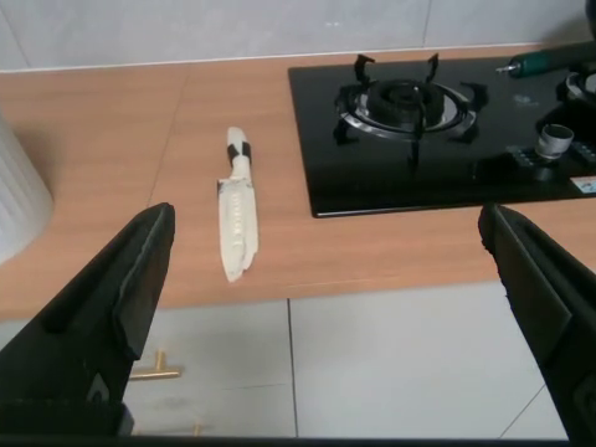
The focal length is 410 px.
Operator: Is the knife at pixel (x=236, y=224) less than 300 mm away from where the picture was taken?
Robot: No
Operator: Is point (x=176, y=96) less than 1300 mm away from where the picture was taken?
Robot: Yes
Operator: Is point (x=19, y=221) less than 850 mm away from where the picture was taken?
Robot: Yes
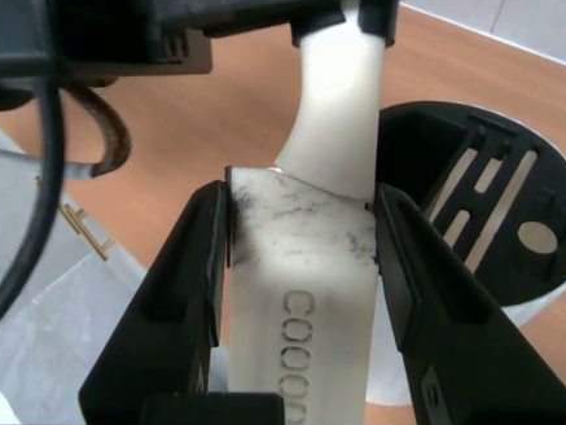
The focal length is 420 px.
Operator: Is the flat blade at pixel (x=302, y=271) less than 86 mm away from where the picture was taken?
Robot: No
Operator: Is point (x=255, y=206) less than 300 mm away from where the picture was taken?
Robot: Yes
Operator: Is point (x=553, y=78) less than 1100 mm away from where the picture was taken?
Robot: Yes
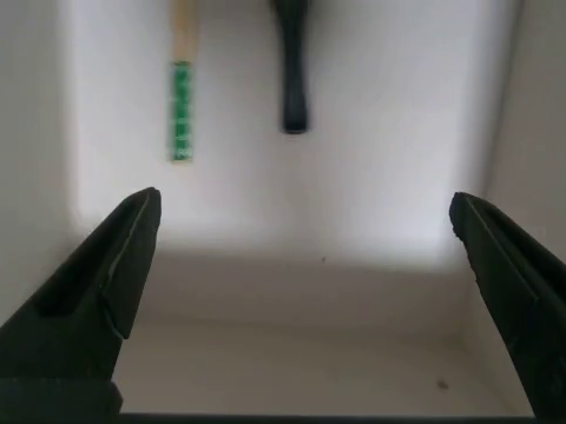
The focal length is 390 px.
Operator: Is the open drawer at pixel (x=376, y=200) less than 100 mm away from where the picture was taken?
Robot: No
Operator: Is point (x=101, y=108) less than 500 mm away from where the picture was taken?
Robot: Yes
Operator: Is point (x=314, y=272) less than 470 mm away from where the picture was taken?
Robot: Yes
